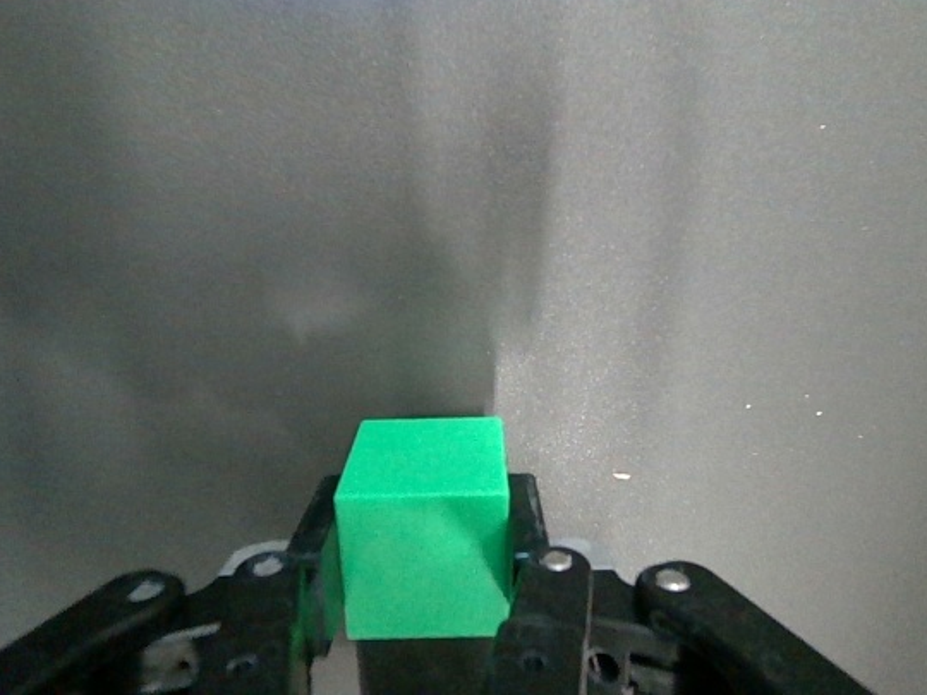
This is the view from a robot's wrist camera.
The real-world width of the green cube near (423, 493) is close to 34 mm.
In camera coordinates, the green cube near (423, 493) has a depth of 135 mm.
